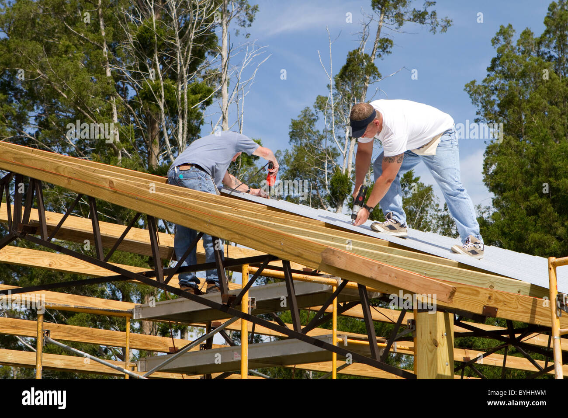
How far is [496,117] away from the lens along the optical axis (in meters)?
27.0

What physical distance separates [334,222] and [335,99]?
21095 millimetres

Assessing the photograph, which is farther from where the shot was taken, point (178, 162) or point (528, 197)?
point (528, 197)

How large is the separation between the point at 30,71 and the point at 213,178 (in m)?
18.4

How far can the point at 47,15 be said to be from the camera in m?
24.1

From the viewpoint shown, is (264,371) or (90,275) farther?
(264,371)

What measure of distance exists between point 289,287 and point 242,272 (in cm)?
159

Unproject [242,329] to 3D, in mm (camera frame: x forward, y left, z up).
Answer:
(5984, 414, -1208)

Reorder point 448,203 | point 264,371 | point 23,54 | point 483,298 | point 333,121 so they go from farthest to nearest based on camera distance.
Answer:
1. point 333,121
2. point 23,54
3. point 264,371
4. point 448,203
5. point 483,298

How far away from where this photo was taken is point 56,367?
9102 mm

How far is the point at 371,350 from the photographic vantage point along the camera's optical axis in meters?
4.09

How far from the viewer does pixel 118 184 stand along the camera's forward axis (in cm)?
509

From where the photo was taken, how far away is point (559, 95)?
25.2m

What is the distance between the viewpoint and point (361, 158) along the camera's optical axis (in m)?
5.87

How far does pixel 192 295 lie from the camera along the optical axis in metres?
5.03

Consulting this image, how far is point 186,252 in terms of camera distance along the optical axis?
17.6ft

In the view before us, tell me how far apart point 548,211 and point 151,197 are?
17.5 meters

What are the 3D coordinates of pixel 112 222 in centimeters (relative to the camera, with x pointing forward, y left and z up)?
(2000, 575, -45)

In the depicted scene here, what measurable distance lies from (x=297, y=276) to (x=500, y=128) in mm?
21796

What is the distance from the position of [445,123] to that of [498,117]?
23133 mm

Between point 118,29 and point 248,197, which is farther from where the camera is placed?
point 118,29

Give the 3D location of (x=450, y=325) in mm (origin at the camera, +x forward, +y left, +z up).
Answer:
(3965, -1109, -774)

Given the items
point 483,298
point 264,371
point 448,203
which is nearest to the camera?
point 483,298
